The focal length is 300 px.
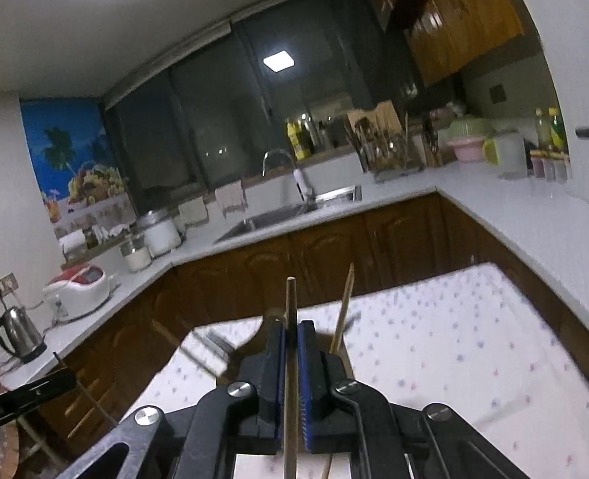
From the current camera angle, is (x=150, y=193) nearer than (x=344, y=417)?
No

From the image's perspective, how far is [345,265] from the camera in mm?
1402

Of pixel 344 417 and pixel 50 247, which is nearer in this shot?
pixel 344 417

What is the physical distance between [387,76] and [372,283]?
132.0 centimetres

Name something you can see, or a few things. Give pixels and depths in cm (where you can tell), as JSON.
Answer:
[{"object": "holder", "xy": [240, 356]}, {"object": "wooden chopstick", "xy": [290, 385]}, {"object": "kettle", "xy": [17, 332]}, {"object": "white counter", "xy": [549, 229]}, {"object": "rice cooker", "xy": [78, 290], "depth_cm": 105.2}]

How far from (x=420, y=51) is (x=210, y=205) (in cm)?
170.6

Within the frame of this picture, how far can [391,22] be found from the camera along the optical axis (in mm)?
1330

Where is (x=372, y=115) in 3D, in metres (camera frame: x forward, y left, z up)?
(1.513, -0.426, 0.678)

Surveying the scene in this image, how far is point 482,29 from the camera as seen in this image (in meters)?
0.658

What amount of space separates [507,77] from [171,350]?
218.3 centimetres

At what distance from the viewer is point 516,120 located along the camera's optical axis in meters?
1.079

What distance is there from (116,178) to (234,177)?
3.478 feet

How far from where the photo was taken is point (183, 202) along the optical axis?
207.4cm

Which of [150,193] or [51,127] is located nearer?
[51,127]

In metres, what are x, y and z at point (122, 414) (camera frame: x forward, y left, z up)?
(0.963, 0.732, -0.740)

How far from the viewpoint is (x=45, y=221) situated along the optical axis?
1337mm

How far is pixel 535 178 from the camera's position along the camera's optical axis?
79.9 centimetres

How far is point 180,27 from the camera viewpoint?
1640 millimetres
